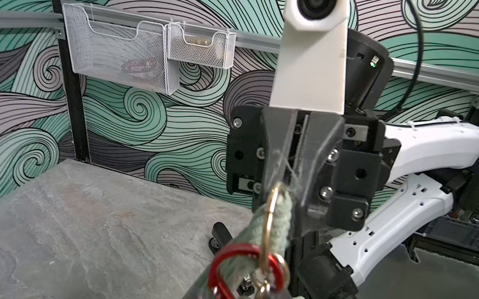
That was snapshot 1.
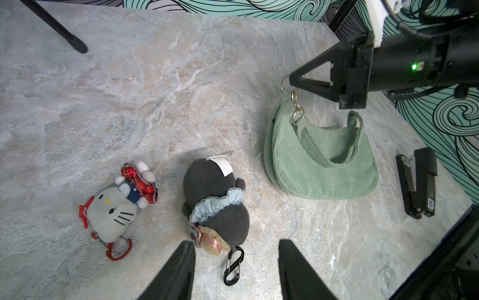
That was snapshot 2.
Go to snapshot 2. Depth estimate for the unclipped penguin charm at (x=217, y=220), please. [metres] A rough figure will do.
approximately 0.20 m
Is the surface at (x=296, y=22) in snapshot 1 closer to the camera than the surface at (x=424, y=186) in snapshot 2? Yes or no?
yes
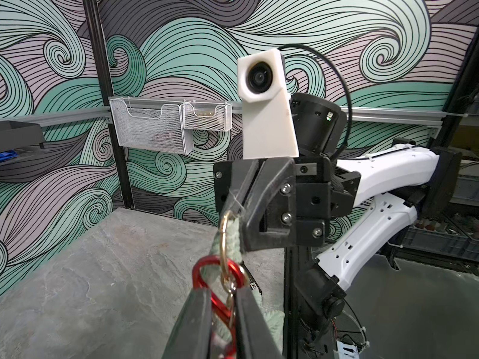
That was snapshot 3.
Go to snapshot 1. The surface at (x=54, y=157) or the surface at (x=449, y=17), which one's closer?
the surface at (x=449, y=17)
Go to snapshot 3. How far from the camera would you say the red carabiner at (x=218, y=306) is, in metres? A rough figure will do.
approximately 0.08 m
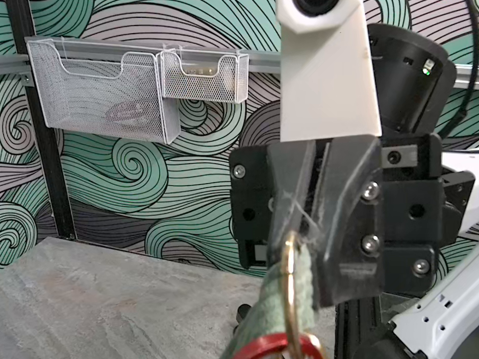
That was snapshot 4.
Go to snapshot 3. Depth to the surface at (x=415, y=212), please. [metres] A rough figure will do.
approximately 0.40 m
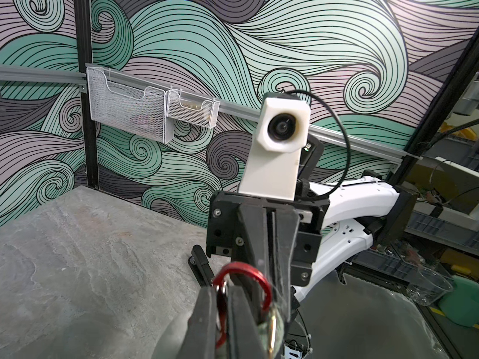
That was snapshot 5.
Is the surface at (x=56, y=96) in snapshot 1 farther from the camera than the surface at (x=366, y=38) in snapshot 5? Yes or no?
yes
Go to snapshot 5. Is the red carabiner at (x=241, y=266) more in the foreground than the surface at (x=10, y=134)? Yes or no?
yes
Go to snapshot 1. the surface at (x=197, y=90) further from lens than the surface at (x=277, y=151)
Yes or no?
yes
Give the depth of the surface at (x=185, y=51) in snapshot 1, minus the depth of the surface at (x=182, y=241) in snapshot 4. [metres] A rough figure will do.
-0.25 m
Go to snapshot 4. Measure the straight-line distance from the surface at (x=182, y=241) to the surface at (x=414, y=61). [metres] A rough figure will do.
approximately 0.70 m
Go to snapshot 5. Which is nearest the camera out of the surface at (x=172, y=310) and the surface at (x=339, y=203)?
the surface at (x=339, y=203)
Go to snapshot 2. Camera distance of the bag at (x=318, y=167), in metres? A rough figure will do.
approximately 0.31 m
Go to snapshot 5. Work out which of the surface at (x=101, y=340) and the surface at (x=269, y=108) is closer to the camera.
the surface at (x=269, y=108)
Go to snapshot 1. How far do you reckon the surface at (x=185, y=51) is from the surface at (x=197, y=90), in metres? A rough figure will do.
approximately 0.13 m
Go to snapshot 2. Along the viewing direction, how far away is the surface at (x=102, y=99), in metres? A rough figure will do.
approximately 0.28 m
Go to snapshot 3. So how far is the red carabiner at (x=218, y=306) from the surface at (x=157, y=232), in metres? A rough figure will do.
approximately 0.71 m
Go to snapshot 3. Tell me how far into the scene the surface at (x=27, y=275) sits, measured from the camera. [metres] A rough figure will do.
approximately 0.53 m
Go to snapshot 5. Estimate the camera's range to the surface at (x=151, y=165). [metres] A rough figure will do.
approximately 0.75 m
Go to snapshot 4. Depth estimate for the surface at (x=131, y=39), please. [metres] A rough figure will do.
approximately 0.69 m
